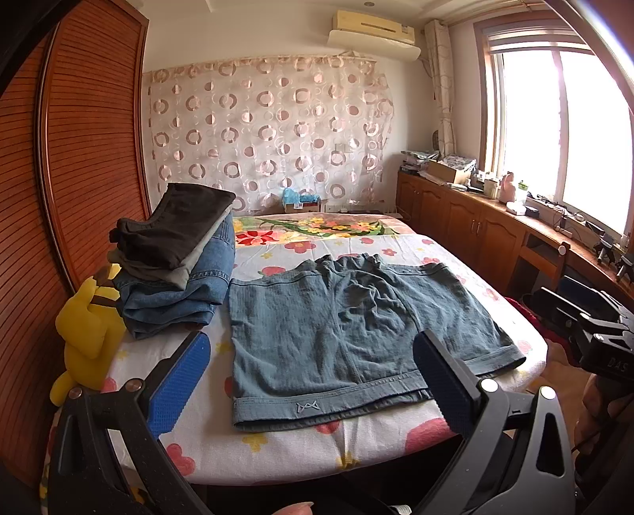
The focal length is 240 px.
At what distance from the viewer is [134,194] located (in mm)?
911

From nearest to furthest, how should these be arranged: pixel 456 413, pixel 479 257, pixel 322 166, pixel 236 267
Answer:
pixel 456 413, pixel 236 267, pixel 479 257, pixel 322 166

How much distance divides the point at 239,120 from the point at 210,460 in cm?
206.1

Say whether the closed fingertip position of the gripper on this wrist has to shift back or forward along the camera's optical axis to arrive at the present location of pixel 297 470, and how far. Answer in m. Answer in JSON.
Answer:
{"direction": "forward", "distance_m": 0.024}

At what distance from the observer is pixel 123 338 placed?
0.265m

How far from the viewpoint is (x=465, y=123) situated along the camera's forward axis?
4.897 ft

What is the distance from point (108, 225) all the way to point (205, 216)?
74.8 centimetres

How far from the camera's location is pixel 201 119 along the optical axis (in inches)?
61.97

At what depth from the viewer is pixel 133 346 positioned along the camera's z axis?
25.7 centimetres

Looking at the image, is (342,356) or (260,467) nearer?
(260,467)

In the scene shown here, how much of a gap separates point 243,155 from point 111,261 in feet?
5.856

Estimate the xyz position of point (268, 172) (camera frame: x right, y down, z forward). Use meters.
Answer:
(-0.347, -0.776, 1.905)

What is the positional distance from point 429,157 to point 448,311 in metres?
1.884

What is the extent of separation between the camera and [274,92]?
1583 mm

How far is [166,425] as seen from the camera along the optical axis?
0.198 feet

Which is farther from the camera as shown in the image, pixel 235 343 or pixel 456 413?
pixel 235 343

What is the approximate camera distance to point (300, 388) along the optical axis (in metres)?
0.226

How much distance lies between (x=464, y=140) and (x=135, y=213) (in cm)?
237.6

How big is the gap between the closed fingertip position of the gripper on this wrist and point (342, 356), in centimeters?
15.7

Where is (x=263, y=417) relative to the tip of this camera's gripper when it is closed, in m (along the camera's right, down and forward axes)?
(-0.042, 0.100, 0.055)

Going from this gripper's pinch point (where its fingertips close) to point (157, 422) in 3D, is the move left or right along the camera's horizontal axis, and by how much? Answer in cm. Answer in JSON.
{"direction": "left", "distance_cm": 5.0}

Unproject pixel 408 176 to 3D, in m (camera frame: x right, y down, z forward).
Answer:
(0.851, -0.786, 1.923)

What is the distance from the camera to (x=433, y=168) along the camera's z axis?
1.659 metres

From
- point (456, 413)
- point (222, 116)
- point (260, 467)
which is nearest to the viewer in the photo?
point (456, 413)

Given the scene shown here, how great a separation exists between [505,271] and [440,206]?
70.5 cm

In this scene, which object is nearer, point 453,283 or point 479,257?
point 453,283

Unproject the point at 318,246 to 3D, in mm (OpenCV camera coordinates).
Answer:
(17, -42, 522)
